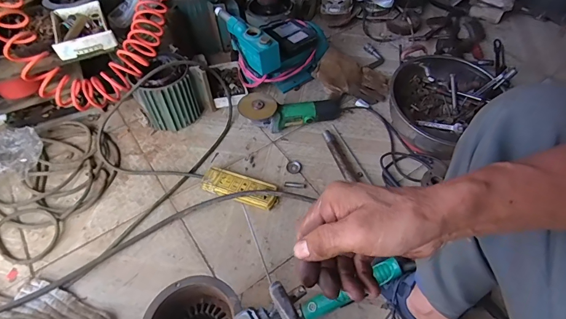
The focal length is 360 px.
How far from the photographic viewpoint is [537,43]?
1336 millimetres

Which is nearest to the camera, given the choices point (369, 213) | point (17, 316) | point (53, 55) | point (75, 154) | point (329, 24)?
point (369, 213)

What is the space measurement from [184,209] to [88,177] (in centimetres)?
27.4

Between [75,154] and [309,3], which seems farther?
[309,3]

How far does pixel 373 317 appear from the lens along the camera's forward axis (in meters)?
0.720

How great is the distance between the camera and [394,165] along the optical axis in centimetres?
93.2

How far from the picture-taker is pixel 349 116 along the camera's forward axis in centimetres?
105.7

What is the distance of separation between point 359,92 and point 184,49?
1.911 ft

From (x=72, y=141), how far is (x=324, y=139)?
68.4 cm

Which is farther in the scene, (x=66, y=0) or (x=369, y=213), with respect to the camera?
(x=66, y=0)

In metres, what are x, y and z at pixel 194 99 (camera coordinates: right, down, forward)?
(-0.246, -0.172, 1.022)

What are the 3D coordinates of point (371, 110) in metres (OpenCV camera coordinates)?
(0.272, -0.149, 1.062)

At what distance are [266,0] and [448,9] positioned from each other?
2.725 ft

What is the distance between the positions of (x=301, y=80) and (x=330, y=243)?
0.932 meters

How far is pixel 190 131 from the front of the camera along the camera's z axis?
3.402ft

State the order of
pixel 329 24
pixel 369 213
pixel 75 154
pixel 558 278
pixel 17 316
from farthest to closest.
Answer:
pixel 329 24 > pixel 75 154 > pixel 17 316 > pixel 558 278 > pixel 369 213

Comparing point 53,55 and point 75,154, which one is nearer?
point 53,55

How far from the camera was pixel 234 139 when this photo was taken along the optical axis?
1013mm

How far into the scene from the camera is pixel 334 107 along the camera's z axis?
100.3cm

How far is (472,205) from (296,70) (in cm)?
85.5

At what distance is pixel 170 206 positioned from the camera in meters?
0.889

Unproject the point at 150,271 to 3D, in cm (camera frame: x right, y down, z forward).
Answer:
(-27.8, 23.8, 80.1)

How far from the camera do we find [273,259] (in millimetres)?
803
